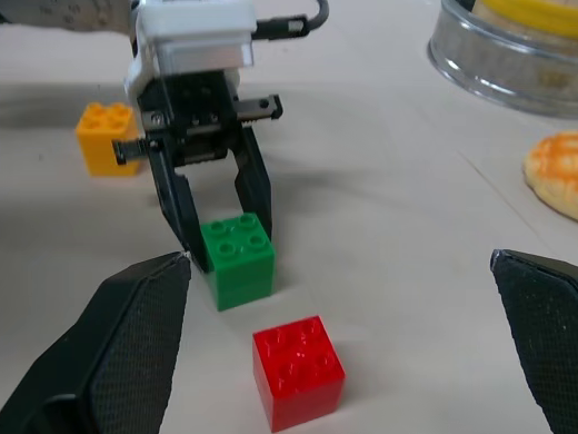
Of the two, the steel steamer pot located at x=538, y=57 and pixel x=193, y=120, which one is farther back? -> the steel steamer pot located at x=538, y=57
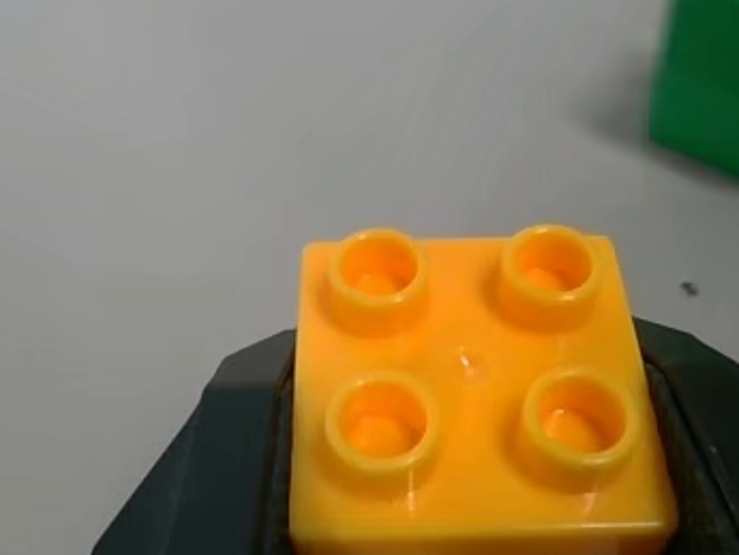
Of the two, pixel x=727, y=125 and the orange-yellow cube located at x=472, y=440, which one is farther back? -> pixel x=727, y=125
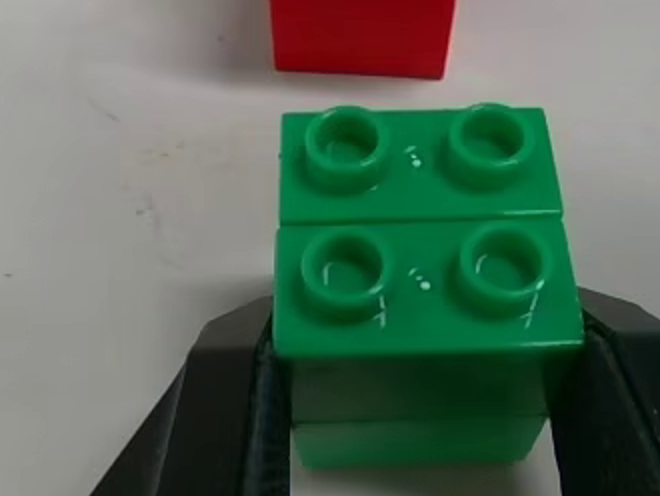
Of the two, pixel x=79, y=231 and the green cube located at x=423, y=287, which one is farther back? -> pixel x=79, y=231
